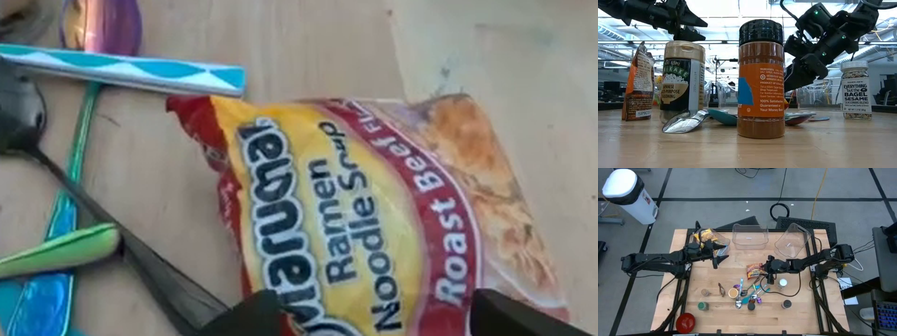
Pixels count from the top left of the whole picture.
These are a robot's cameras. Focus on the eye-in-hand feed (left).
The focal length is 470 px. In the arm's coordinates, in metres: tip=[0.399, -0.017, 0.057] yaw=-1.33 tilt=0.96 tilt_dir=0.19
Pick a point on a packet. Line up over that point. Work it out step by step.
Packet: at (376, 276)
Where the gripper would land: (366, 327)
Offset right in the picture ≈ 0.003 m
Offset up in the picture ≈ 0.014 m
Picture right, in the arm's axes = (cos(yaw), sin(yaw)) = (cos(-1.33), sin(-1.33)) = (0.238, -0.971)
Picture up, in the arm's axes = (-sin(yaw), cos(yaw)) = (0.971, 0.238)
Move = offset right × picture right + offset up × picture up = 0.003 × (0.238, -0.971) + 0.014 × (0.971, 0.238) = (0.014, 0.000) m
New position = tip + move = (0.399, -0.017) + (0.014, 0.000) = (0.413, -0.017) m
Distance to move = √(0.014² + 0.000²) = 0.014 m
Lined up already (within 0.02 m)? 0.014 < 0.02, so yes
